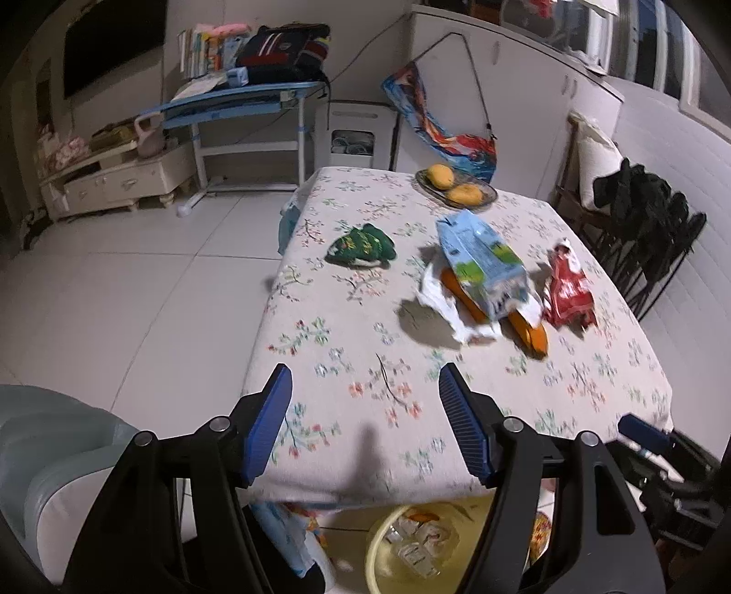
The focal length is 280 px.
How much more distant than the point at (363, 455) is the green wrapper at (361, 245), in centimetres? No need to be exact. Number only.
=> 13
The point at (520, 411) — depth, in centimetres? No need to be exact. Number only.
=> 19
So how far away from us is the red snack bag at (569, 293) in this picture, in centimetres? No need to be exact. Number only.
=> 28
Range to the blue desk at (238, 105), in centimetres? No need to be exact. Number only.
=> 82
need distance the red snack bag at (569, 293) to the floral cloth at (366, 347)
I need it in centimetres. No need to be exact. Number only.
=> 26
